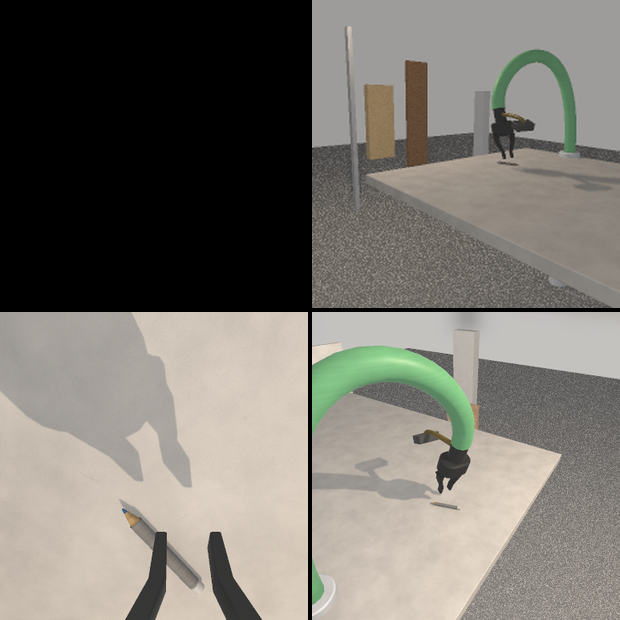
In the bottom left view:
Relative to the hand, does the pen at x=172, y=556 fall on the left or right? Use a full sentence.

To line up with the pen at x=172, y=556, the gripper must shift left.

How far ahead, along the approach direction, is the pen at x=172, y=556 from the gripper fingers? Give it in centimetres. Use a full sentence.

The forward distance from the fingertips along the gripper's pointing direction to the pen at x=172, y=556 is 1.4 cm.

